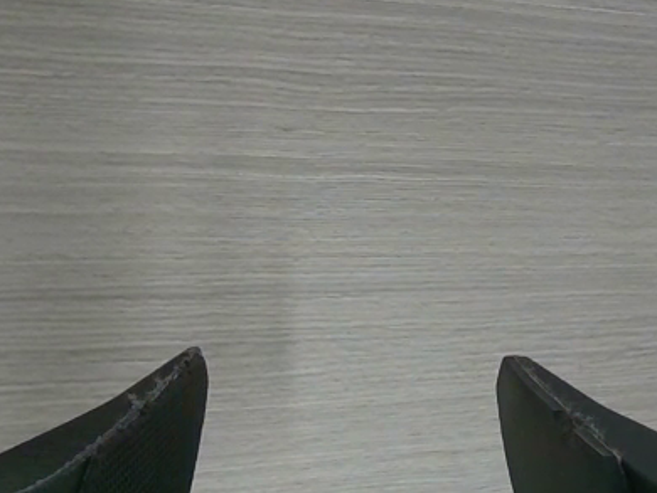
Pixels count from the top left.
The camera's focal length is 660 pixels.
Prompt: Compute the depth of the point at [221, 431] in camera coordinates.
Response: It's 0.328 meters away.

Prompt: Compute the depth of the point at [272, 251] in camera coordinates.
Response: It's 0.340 meters away.

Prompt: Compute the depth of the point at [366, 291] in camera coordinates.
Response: It's 0.349 meters away.

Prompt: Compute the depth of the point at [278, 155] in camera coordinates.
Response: It's 0.345 meters away.

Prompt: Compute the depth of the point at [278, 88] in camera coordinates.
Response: It's 0.348 meters away.

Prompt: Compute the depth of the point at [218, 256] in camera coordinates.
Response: It's 0.335 meters away.

